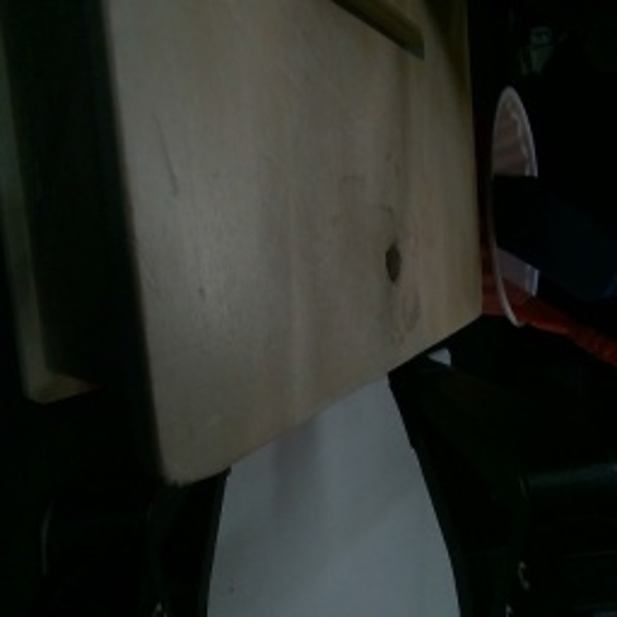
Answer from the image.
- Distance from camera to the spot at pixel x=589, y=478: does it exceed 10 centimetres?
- no
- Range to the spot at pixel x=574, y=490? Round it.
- Close to 3 inches.
